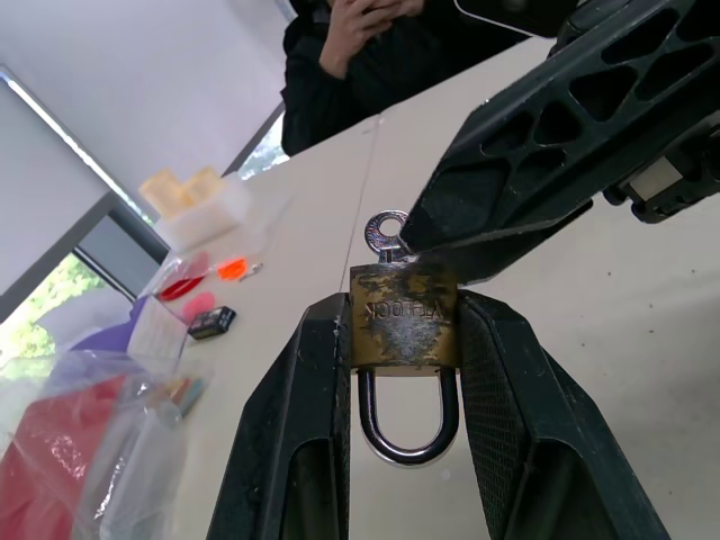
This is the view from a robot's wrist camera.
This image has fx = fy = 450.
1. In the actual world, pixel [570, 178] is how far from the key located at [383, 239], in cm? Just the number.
4.3
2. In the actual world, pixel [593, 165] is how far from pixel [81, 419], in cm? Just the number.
35.0
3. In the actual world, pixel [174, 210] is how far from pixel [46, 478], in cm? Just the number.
42.2
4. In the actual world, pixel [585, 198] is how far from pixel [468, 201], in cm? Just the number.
2.2
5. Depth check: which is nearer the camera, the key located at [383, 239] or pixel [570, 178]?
pixel [570, 178]
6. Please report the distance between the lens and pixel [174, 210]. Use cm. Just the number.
63.9
